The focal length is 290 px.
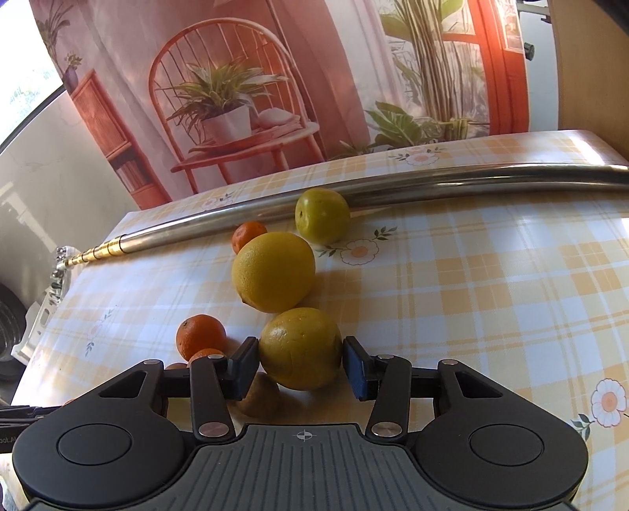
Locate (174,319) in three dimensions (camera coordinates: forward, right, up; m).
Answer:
(0.255, -0.118, -0.042)

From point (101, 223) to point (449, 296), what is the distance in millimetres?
1383

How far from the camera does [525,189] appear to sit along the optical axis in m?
0.199

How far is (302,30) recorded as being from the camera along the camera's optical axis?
44.6cm

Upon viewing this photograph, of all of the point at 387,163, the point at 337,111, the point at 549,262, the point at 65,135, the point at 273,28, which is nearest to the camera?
the point at 549,262

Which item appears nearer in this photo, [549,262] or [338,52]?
[549,262]

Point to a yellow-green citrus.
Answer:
(301, 348)

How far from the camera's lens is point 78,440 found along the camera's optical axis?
0.139 feet

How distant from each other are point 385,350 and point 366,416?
0.042 m

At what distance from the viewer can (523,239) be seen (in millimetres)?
177

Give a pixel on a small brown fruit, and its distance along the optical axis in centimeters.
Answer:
(260, 397), 15.2 centimeters

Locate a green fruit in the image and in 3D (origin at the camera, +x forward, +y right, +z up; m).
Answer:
(322, 220), at (0.227, 0.017, 0.042)

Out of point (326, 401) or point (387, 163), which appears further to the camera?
point (387, 163)

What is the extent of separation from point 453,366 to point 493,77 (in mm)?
628

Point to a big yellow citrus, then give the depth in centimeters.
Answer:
[273,271], 18.7 centimeters

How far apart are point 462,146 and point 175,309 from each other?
375 millimetres

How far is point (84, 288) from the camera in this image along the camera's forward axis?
0.391 metres

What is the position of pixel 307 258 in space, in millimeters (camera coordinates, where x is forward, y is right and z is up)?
(199, 5, 11)

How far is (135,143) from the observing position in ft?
2.420

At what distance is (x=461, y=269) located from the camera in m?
0.185

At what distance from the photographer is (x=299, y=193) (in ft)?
0.896
